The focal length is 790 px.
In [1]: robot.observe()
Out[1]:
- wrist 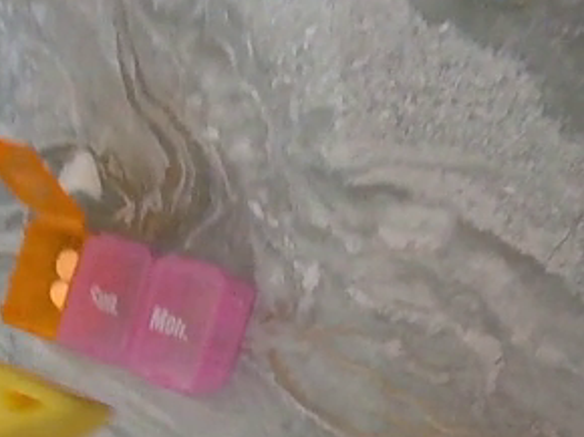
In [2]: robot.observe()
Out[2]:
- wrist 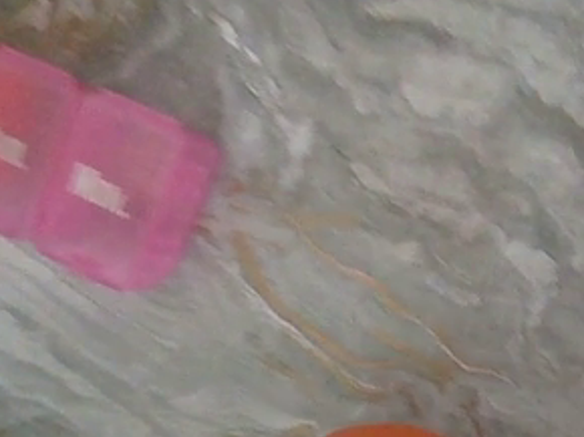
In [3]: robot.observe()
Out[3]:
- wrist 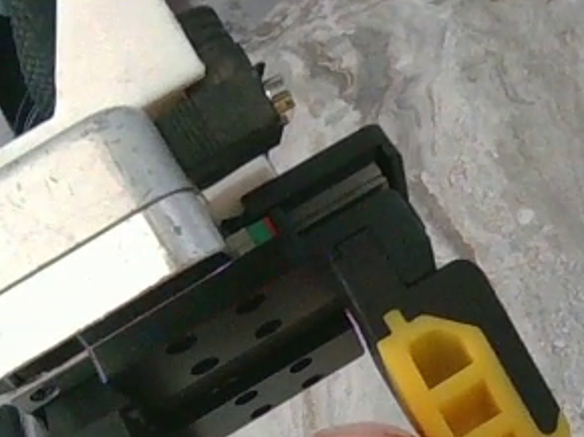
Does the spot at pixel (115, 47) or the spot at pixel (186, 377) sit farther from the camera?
spot at pixel (186, 377)
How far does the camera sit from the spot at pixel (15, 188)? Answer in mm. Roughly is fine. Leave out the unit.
101
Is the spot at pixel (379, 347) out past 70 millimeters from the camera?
Yes
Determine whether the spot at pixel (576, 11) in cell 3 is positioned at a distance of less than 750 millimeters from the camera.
Yes
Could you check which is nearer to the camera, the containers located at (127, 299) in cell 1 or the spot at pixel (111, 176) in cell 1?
containers located at (127, 299) in cell 1
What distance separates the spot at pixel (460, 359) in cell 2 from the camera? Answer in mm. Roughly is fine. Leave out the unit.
173
